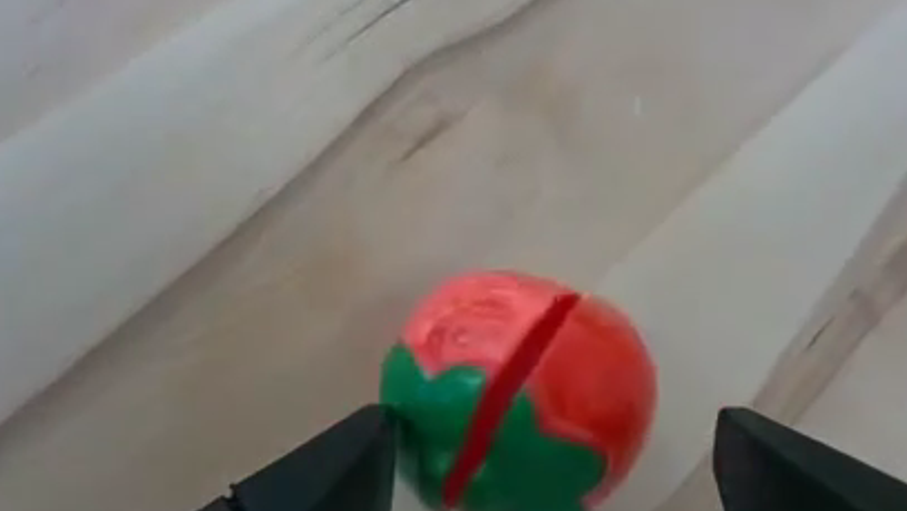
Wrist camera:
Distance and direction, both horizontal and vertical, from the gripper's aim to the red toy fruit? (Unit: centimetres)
0.6 to the left; 0.7 up
